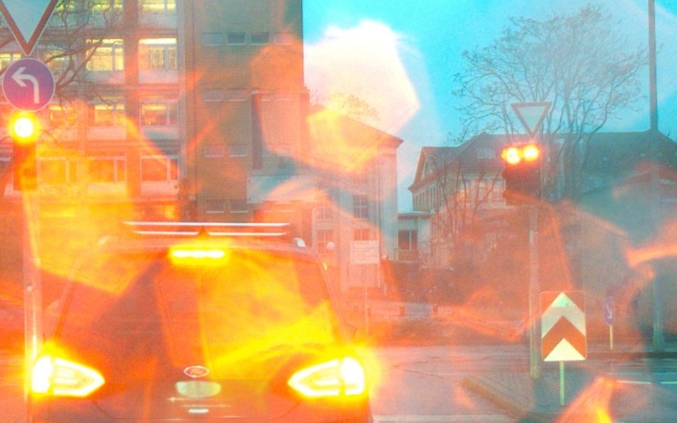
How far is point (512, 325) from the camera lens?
530 inches

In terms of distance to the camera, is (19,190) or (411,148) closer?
(411,148)

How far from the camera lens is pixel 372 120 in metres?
16.9

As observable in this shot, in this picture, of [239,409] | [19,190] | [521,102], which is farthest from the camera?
[19,190]

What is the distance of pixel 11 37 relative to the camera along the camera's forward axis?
43.4 feet

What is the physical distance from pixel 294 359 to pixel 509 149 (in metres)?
8.39

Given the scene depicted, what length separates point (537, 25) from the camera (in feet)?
43.8

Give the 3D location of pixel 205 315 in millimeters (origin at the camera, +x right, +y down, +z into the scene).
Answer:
(-627, 466, 5460)

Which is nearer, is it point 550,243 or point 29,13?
point 29,13

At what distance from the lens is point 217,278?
550 cm

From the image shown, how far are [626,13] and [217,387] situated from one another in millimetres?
12196

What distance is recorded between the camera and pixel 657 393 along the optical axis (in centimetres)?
1307

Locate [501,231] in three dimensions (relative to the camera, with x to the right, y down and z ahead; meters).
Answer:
(1.86, 0.22, 13.50)

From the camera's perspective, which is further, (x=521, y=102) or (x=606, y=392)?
(x=521, y=102)

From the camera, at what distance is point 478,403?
13382 mm

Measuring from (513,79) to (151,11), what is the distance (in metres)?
4.22

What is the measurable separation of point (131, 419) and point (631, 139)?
9.21 m

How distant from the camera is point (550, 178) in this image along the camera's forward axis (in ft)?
54.5

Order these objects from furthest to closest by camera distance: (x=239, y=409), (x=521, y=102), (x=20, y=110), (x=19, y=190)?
1. (x=19, y=190)
2. (x=521, y=102)
3. (x=20, y=110)
4. (x=239, y=409)

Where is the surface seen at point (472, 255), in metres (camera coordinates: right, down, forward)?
(1.54, 0.49, 13.55)

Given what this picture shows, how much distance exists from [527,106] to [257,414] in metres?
11.8

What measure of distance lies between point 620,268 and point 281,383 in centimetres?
854

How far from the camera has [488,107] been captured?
16.7 metres
